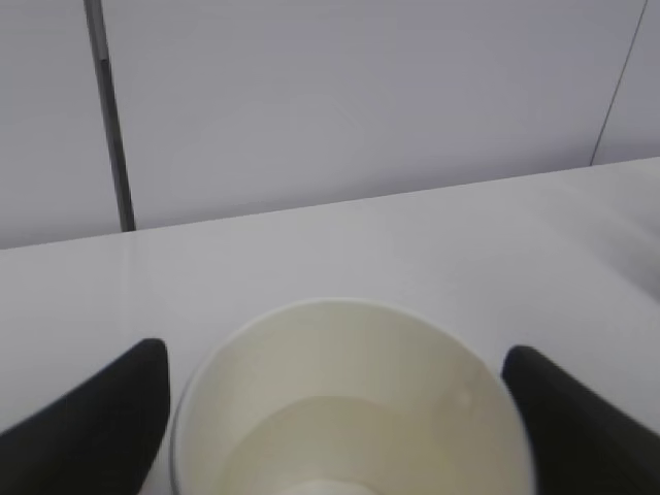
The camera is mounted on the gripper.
Which sits further from the lens, the cup at pixel (x=351, y=401) or the surface at (x=146, y=44)? Reply in plain English.
Answer:
Between the cup at pixel (x=351, y=401) and the surface at (x=146, y=44), the one that lies farther from the camera is the surface at (x=146, y=44).
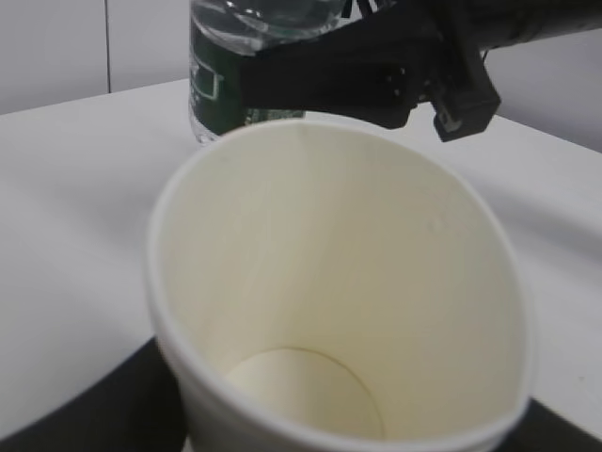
Which sits further from the lens, the surface at (x=339, y=367) or the surface at (x=21, y=304)? Reply in plain English.
Answer:
Between the surface at (x=339, y=367) and the surface at (x=21, y=304), the one that lies farther from the camera is the surface at (x=21, y=304).
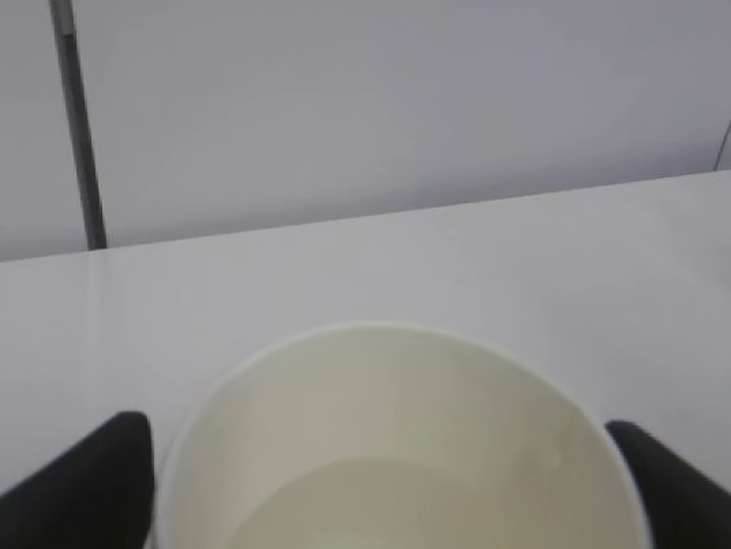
Which sits further from the lens, the surface at (x=521, y=484) or the surface at (x=656, y=201)? Reply in plain English.
Answer:
Between the surface at (x=521, y=484) and the surface at (x=656, y=201), the one that lies farther from the camera is the surface at (x=656, y=201).
